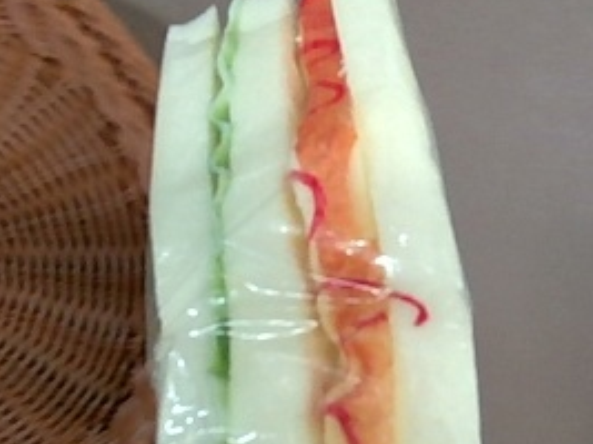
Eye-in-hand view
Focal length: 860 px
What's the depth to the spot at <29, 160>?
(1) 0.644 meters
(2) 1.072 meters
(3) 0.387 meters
(3)
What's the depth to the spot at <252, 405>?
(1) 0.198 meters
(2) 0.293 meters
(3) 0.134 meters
(3)
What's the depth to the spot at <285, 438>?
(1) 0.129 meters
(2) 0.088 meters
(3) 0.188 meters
(1)
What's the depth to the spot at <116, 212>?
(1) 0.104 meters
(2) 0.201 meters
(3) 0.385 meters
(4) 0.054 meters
(3)
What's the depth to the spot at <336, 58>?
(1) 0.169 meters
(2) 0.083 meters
(1)
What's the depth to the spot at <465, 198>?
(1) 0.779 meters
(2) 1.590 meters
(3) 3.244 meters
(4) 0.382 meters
(4)
